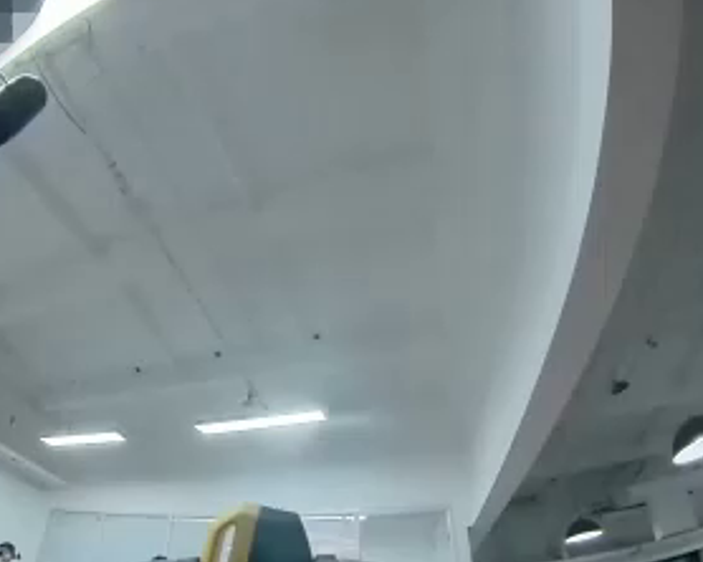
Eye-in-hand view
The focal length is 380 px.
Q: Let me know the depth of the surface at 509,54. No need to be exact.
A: 1.5 m
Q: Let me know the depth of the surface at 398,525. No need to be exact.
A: 3.4 m
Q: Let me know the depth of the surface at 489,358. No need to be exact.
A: 2.6 m
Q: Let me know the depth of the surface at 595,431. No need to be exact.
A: 4.5 m
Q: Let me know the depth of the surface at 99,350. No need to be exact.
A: 3.7 m
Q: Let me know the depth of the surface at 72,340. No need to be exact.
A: 3.6 m
